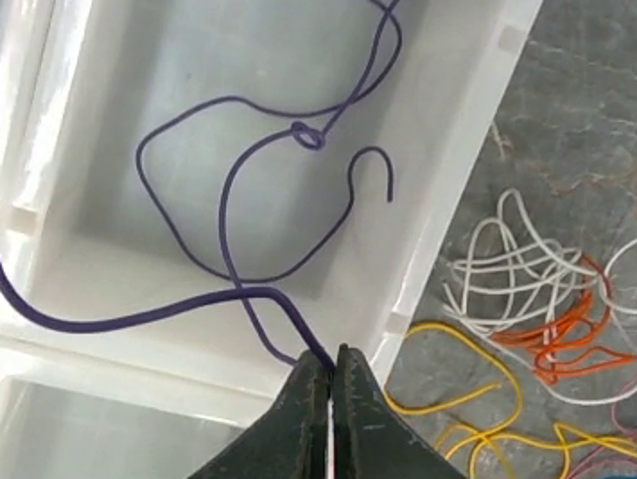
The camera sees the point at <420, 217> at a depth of 209 millimetres.
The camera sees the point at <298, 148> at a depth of 272 millimetres.
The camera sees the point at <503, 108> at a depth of 284 millimetres.
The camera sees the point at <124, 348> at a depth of 206 millimetres.
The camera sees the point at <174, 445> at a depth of 301 millimetres.
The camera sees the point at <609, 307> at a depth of 316 millimetres.
